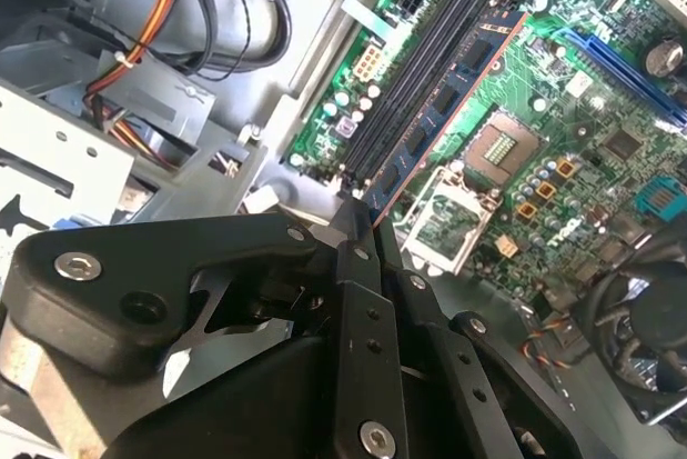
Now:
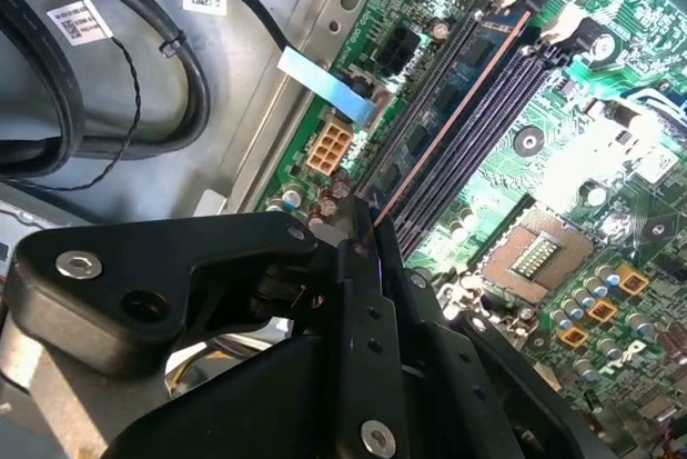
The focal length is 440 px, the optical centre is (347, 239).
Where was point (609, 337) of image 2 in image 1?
[553, 215]
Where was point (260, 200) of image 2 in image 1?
[318, 102]
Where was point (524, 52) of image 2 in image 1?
[490, 3]
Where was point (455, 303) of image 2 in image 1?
[445, 182]
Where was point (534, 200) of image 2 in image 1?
[498, 106]
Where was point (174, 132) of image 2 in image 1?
[266, 53]
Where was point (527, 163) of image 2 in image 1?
[494, 80]
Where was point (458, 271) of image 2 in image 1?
[448, 158]
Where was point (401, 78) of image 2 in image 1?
[414, 20]
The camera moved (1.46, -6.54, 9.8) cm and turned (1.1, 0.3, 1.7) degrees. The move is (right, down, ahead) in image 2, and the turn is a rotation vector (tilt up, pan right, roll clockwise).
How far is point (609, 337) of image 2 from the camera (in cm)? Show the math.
In image 1: (553, 215)
Lens distortion: small
With the camera's turn undone = (553, 215) rotated by (-1.1, -0.3, -1.7) degrees = (549, 217)
Shift in y = 217 - 337 = -120 px
Pixels from centre = 217 - 239 = -22 px
Depth = (focal length · move down - pixels from centre · move ahead) / shift = (440 · (-6.54) - (-22) · 9.8) / (-120) = (-2877.6 - (-215.6)) / (-120) = -2662 / (-120) = 22.2 cm
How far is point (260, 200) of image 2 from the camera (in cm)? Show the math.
In image 1: (318, 102)
Lens distortion: small
With the camera's turn undone = (318, 102) rotated by (-1.1, -0.3, -1.7) degrees = (312, 112)
Shift in y = 112 - 200 = -88 px
Pixels from centre = 112 - 239 = -127 px
Depth = (focal length · move down - pixels from centre · move ahead) / shift = (440 · (-6.54) - (-127) · 9.8) / (-88) = (-2877.6 - (-1244.6)) / (-88) = -1633 / (-88) = 18.6 cm
